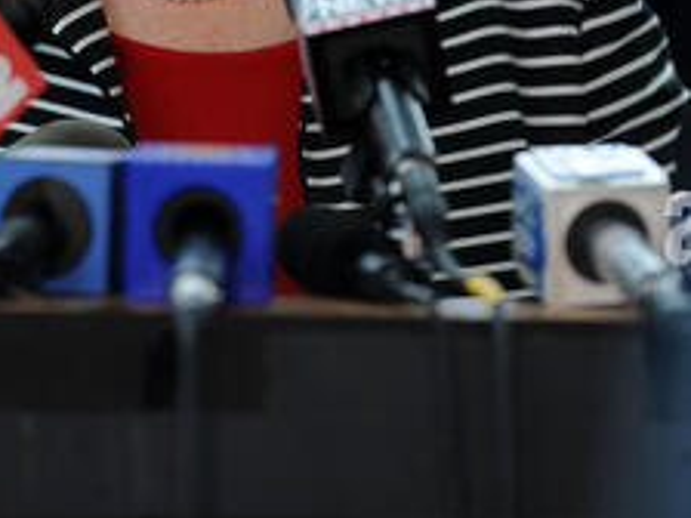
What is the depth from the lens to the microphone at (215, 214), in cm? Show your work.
Opposite edges: (164, 145), (164, 303)
Actual size across the view ≈ 6.6 cm
Size in the image = 303 - 145 = 158 px
Focal length ≈ 7790 px
Depth = focal length * actual size / size in the image = 7790 * 6.6 / 158 = 325.4 cm
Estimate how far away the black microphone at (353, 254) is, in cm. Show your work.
Opposite edges: (278, 265), (423, 273)
Actual size across the view ≈ 6.1 cm
Size in the image = sqrt((423 - 278)^2 + (273 - 265)^2) = 145 px
Depth = focal length * actual size / size in the image = 7790 * 6.1 / 145 = 327.7 cm
